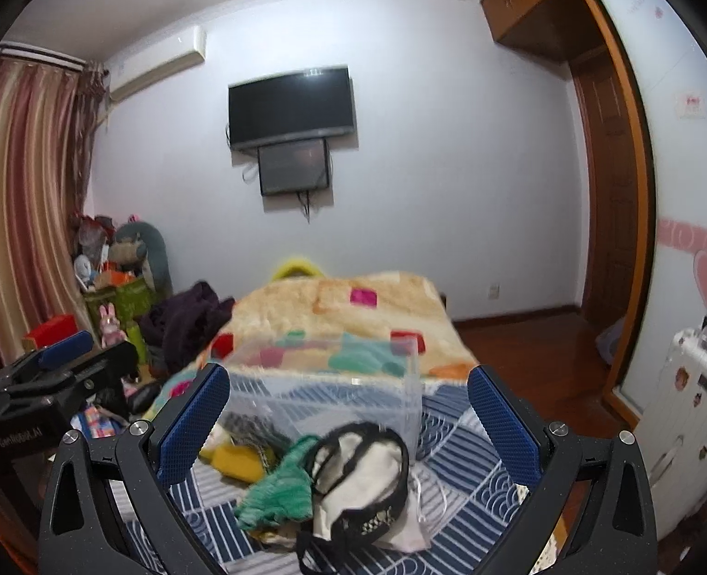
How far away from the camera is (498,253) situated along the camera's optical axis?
1707 mm

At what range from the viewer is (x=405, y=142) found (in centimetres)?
149.7

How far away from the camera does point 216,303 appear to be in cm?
90.4

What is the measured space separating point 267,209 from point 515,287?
1.722 m

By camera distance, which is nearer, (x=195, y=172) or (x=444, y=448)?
(x=444, y=448)

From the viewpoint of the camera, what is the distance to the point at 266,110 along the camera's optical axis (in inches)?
53.26

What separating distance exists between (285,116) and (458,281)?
1458 mm

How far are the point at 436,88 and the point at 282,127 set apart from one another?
3.163 ft

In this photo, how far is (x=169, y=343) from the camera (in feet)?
2.526

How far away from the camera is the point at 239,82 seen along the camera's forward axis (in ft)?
4.214

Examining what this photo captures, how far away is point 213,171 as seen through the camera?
4.938 ft

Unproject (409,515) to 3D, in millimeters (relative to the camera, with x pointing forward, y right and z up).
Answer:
(196, 53, -208)

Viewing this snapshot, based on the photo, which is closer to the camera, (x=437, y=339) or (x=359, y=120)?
(x=437, y=339)

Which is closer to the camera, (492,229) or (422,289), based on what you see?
(422,289)

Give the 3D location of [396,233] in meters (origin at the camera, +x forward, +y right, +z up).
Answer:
(1.657, 0.254, 0.317)

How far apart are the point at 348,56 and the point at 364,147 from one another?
641 mm

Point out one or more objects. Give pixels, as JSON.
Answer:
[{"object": "white suitcase", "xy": [678, 422]}]

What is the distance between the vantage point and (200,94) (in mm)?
1340
